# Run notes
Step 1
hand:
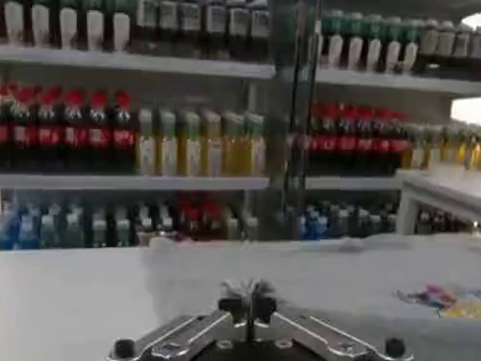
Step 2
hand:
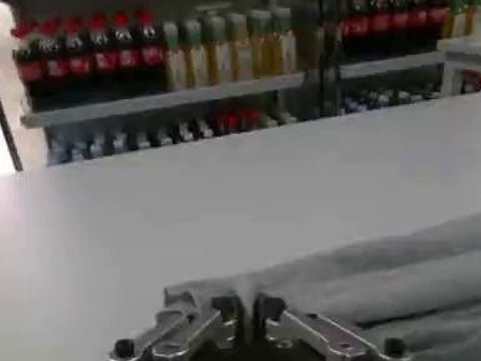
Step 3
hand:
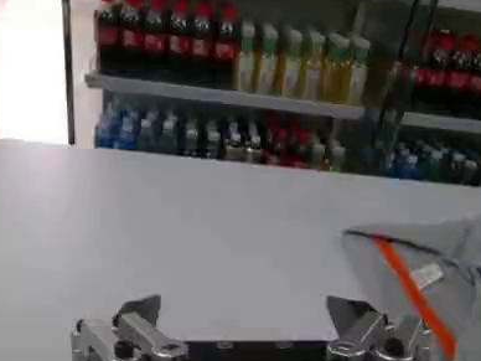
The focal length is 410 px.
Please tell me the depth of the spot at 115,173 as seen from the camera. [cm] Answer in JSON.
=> {"answer_cm": 51}
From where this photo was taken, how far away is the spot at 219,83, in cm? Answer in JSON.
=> {"answer_cm": 133}
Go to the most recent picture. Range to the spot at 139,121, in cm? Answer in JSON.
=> {"answer_cm": 141}
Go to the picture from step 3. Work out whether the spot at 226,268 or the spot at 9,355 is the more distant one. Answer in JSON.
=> {"answer": "spot at 226,268"}
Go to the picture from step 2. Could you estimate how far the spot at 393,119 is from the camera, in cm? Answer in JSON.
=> {"answer_cm": 59}
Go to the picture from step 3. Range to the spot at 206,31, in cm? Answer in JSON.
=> {"answer_cm": 127}
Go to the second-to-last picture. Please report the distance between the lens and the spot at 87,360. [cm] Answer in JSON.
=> {"answer_cm": 22}
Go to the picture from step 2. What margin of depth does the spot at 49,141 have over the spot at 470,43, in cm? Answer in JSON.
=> {"answer_cm": 32}
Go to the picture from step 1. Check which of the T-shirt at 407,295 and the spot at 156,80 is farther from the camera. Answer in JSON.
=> {"answer": "spot at 156,80"}
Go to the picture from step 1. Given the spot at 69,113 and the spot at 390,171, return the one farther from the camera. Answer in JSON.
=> {"answer": "spot at 390,171"}
